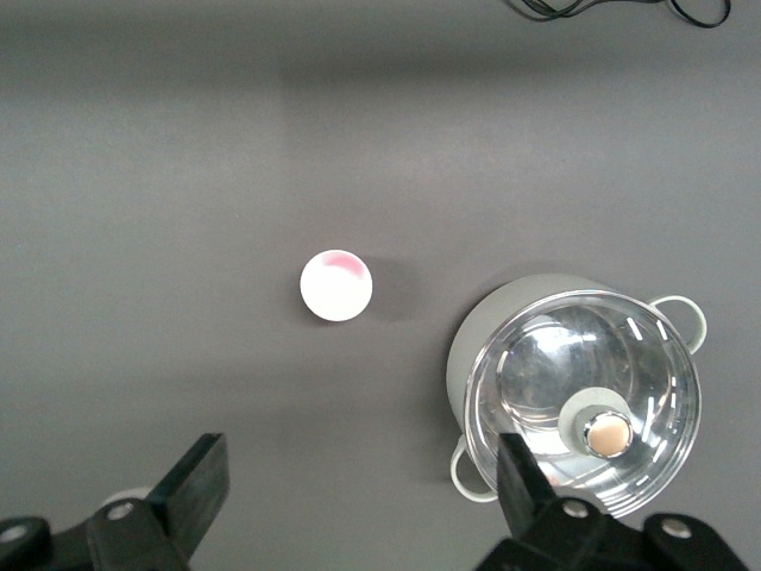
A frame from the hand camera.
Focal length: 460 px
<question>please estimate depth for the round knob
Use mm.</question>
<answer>403</answer>
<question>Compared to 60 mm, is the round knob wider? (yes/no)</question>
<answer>no</answer>
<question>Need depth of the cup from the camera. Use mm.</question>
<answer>538</answer>
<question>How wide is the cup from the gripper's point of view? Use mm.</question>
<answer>83</answer>
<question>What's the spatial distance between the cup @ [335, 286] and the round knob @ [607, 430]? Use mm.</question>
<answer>313</answer>
